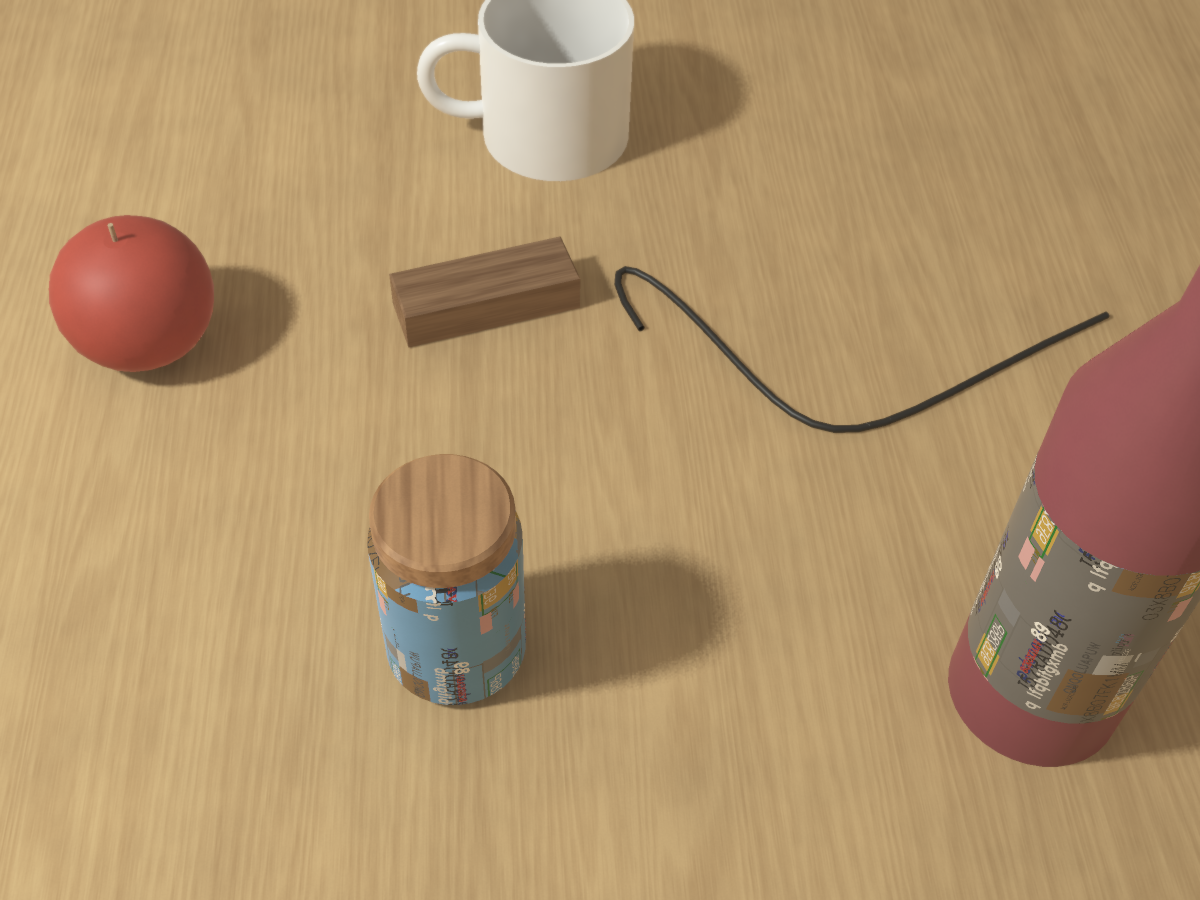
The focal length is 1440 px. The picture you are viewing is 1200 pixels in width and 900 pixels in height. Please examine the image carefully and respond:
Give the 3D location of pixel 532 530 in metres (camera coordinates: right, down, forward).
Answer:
(-0.032, 0.039, 0.695)

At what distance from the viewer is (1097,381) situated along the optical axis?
491 mm

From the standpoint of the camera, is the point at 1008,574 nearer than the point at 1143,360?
No

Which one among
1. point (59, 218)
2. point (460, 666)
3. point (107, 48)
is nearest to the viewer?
point (460, 666)

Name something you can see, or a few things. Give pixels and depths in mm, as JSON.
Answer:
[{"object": "block", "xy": [485, 291], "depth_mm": 759}]

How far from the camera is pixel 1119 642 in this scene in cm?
54.2

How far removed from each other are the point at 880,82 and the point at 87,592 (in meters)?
0.569

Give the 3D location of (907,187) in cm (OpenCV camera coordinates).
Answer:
(18.2, -15.6, 85.5)

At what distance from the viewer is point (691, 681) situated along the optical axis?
25.41 inches

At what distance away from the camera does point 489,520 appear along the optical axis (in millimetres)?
564

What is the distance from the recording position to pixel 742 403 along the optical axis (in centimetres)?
74.7

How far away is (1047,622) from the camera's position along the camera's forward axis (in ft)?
1.805

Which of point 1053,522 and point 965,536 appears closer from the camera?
point 1053,522

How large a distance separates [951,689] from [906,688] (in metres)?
0.020

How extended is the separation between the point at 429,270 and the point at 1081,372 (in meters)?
0.374

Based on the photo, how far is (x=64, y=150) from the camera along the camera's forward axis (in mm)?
857

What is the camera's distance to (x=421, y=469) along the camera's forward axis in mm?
579

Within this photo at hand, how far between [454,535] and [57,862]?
0.214 metres
